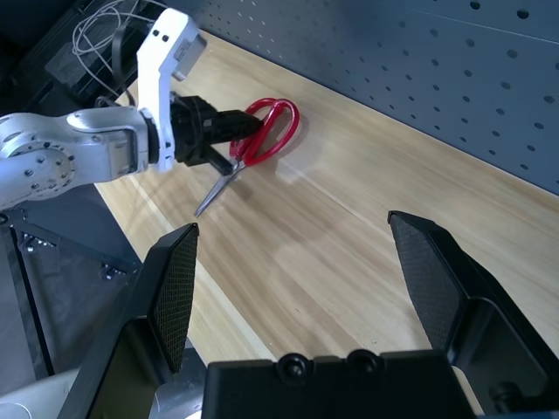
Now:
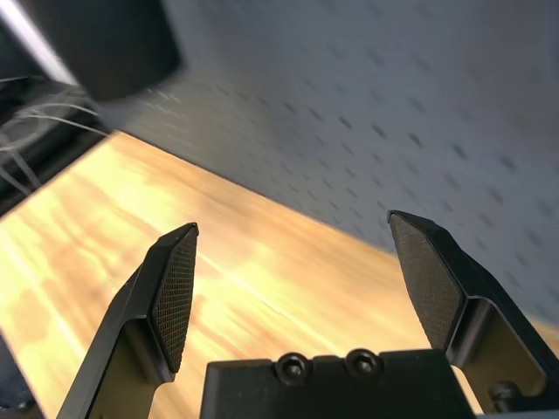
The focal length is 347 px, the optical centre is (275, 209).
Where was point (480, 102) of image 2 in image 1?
out of view
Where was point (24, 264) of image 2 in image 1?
hidden
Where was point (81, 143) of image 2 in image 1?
hidden
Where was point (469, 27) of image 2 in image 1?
out of view
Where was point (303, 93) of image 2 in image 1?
out of view
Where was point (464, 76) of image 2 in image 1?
out of view
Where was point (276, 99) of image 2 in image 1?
out of view
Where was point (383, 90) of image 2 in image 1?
out of view
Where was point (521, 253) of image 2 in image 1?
out of view
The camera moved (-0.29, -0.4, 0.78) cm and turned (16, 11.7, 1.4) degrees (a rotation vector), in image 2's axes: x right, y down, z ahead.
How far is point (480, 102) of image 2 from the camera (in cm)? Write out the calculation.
In image 1: out of view, so can't triangulate
Depth ≈ 16.5 cm
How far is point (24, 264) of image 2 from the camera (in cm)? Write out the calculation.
In image 1: hidden, so can't triangulate
Depth ≈ 41.8 cm
